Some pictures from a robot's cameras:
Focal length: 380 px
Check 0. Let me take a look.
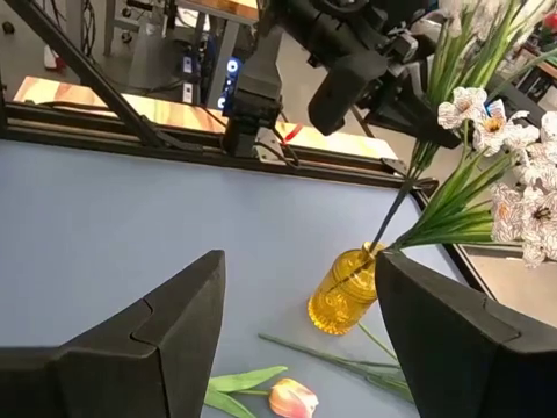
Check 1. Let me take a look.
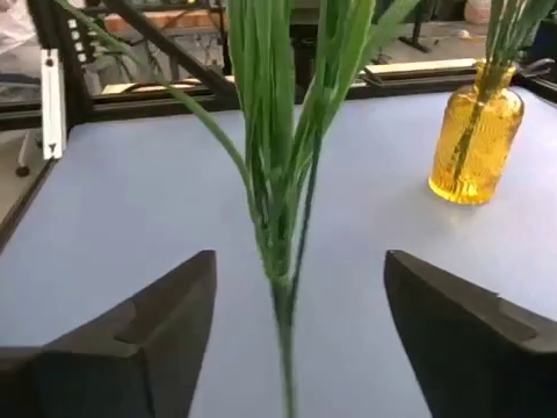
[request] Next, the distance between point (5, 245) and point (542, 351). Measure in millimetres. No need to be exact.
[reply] ~406 millimetres.
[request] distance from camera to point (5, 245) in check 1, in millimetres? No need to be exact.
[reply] ~341 millimetres.
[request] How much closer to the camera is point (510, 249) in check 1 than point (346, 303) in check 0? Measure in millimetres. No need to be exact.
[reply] 112 millimetres.
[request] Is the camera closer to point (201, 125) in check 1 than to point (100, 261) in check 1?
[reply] No.
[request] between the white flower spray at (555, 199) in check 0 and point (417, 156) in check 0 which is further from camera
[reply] Point (417, 156) in check 0.
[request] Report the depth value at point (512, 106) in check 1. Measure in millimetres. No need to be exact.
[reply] ~332 millimetres.
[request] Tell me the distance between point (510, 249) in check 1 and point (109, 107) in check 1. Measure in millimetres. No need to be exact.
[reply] ~558 millimetres.
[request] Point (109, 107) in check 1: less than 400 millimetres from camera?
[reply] No.
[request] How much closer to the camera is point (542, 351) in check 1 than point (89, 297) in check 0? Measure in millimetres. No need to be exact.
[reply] 346 millimetres.
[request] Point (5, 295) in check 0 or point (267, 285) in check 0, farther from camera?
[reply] Point (267, 285) in check 0.
